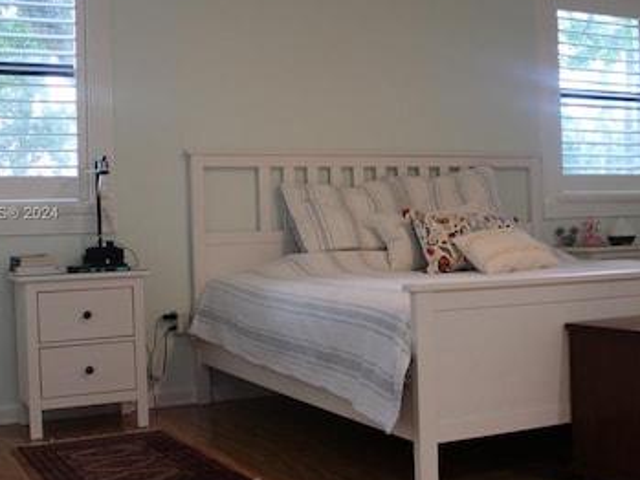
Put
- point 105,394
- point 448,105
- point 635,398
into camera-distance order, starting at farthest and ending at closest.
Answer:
point 448,105, point 105,394, point 635,398

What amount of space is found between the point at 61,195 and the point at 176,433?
1.17 meters

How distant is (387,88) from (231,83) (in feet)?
2.72

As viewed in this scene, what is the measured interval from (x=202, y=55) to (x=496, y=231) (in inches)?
64.3

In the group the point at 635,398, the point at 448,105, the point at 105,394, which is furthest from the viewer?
the point at 448,105

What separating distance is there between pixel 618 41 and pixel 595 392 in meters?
3.45

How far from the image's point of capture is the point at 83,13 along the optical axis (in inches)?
173

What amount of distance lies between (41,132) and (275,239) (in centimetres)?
114

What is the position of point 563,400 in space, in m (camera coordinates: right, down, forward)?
(0.74, 0.49, 2.93)

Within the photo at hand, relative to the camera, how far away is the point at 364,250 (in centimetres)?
443

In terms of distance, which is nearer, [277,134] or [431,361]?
[431,361]

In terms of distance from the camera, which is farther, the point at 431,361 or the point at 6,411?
the point at 6,411

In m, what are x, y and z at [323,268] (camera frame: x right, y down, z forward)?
(0.02, 0.12, 4.21)

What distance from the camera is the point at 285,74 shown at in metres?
4.77

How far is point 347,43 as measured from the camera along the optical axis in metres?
4.91

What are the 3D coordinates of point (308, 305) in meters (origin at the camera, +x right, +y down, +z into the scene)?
(-0.04, 0.22, 3.36)

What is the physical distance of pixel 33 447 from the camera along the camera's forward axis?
3.82m

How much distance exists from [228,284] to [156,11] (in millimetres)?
1326

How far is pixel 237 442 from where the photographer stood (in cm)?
379

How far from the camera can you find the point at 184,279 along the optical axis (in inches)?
181

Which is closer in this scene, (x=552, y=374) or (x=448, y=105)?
(x=552, y=374)

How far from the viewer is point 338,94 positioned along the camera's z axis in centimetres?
488

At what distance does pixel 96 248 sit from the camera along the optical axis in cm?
420
